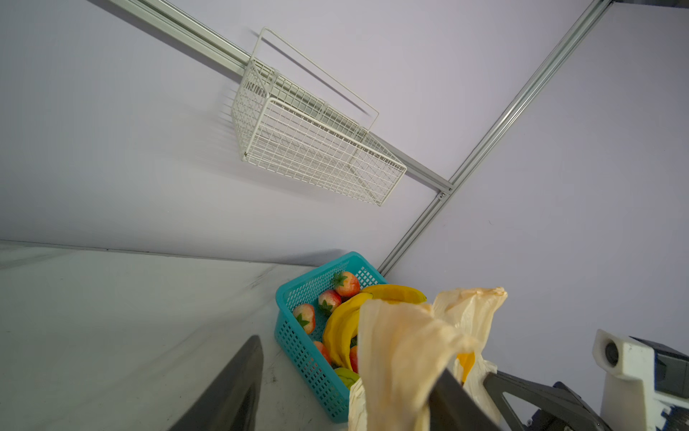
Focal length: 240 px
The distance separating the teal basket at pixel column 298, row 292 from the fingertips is 17.2 inches.
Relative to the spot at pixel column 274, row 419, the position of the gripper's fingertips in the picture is higher.
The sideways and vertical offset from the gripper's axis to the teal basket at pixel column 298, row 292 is 3.1 inches to the left and 11.1 inches down.
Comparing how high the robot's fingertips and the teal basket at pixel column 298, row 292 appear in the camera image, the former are lower.
